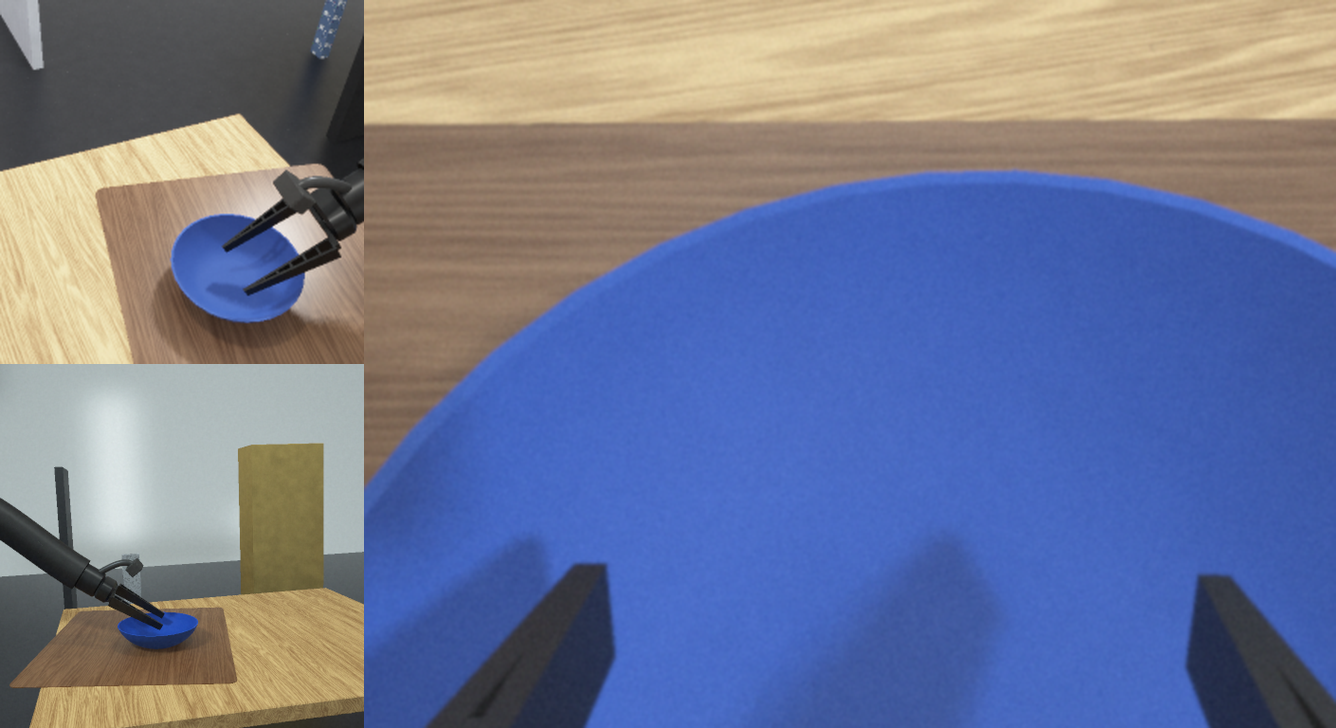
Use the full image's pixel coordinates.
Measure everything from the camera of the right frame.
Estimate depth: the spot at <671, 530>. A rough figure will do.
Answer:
I'd say 16 cm.
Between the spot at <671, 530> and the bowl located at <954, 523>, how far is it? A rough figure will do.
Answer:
Looks like 5 cm.
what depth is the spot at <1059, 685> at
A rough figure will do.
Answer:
The camera is 15 cm from the spot at <1059, 685>.
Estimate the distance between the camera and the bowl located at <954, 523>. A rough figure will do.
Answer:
About 17 cm from the camera.
